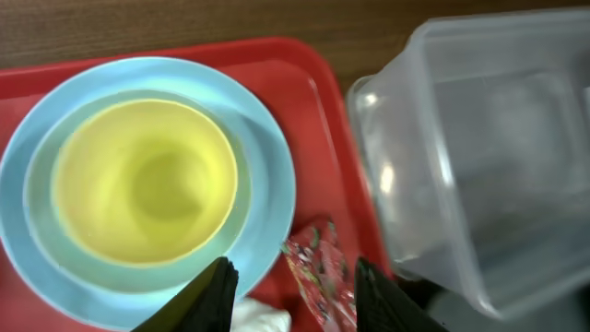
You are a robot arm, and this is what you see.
Prompt: Not the length, the width: how wide is the yellow cup?
1: 10.5 cm
2: 14.8 cm
Response: 1

Prompt: What's the camera depth reading for the yellow cup?
1: 87.3 cm
2: 20.8 cm
3: 42.6 cm
4: 178.6 cm
Response: 2

